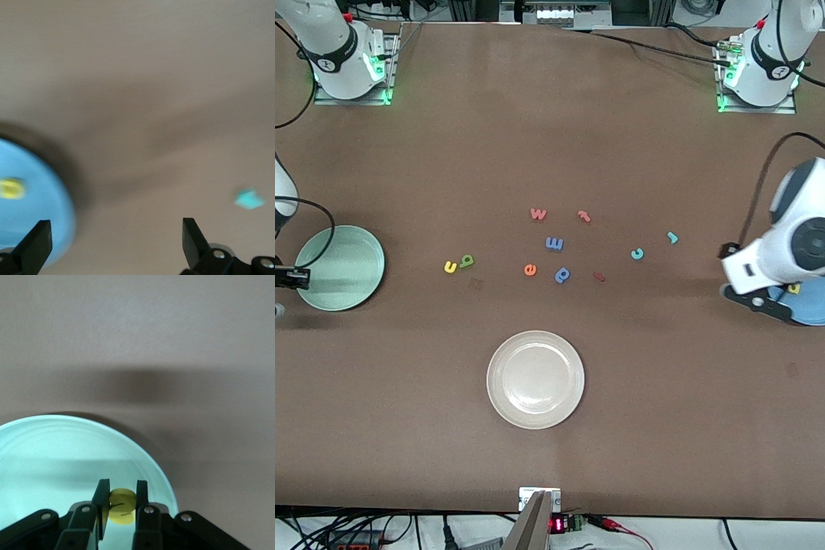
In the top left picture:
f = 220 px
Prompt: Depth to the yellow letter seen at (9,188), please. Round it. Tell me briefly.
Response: Looking through the camera, the yellow letter seen at (9,188) is about 10 inches away.

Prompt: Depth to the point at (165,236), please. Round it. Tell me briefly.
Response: Looking through the camera, the point at (165,236) is about 12 inches away.

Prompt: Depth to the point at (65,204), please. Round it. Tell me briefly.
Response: Looking through the camera, the point at (65,204) is about 10 inches away.

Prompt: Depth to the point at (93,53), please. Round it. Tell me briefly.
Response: Looking through the camera, the point at (93,53) is about 8 inches away.

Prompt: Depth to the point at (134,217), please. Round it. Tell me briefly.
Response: Looking through the camera, the point at (134,217) is about 11 inches away.

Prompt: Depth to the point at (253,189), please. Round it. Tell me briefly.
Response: Looking through the camera, the point at (253,189) is about 10 inches away.

